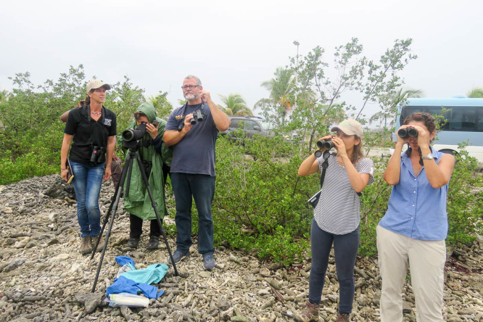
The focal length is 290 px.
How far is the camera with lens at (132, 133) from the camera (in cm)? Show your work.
Opposite edges: (121, 137), (146, 126)
True size ≈ 26.2 cm
Size in pixels = √((146 − 121)² + (137 − 126)²) = 27 px
Depth = focal length × true size ÷ size in pixels = 290 × 26.2 ÷ 27 = 281.4 cm
